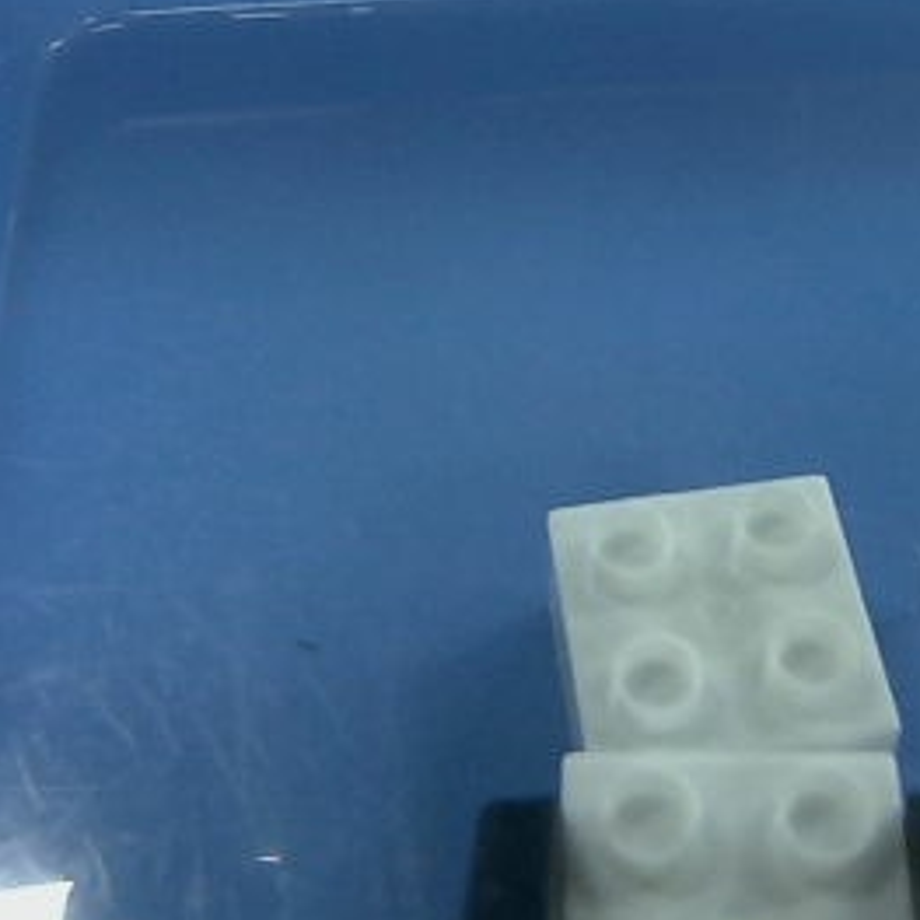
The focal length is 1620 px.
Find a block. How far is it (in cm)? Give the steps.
Pixel: (711, 603)
Opposite edges: (560, 649), (866, 611)
Apparent size = √((866 − 560)² + (649 − 611)²) = 308 px
Actual size ≈ 3.2 cm
Distance from the camera = focal length × actual size ÷ apparent size = 1620 × 3.2 ÷ 308 = 16.8 cm
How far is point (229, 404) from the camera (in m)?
0.214
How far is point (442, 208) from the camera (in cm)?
23.9
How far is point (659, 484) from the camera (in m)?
0.207
